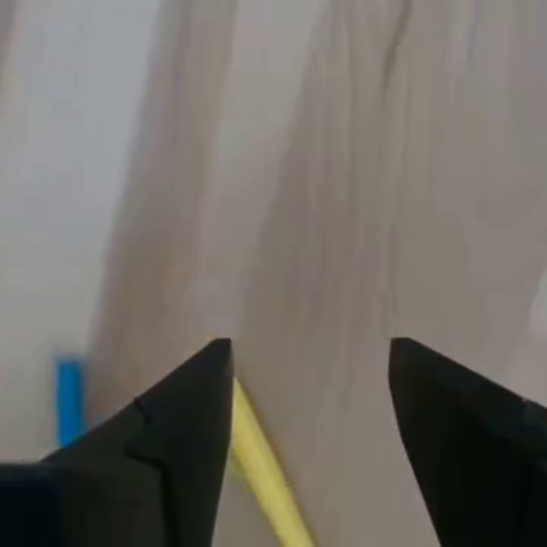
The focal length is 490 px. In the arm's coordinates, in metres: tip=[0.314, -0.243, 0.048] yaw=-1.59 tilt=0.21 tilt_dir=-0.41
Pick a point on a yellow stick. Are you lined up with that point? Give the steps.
Yellow stick: at (252, 453)
Where the gripper would land: (290, 312)
Offset right in the image: about -0.013 m
Offset up in the image: about -0.047 m
Image right, in the arm's axes = (cos(yaw), sin(yaw)) = (cos(-1.59), sin(-1.59)) = (-0.019, -1.000)
Image up, in the arm's axes = (-sin(yaw), cos(yaw)) = (1.000, -0.019)
Move = offset right * image right + offset up * image up = -0.013 * (-0.019, -1.000) + (-0.047) * (1.000, -0.019) = (-0.047, 0.014) m
Target = tip + move = (0.314, -0.243) + (-0.047, 0.014) = (0.267, -0.229) m
Length of the move = sqrt((-0.047)^2 + 0.014^2) = 0.049 m
Lined up (within 0.02 m)? 0.049 >= 0.02, so no
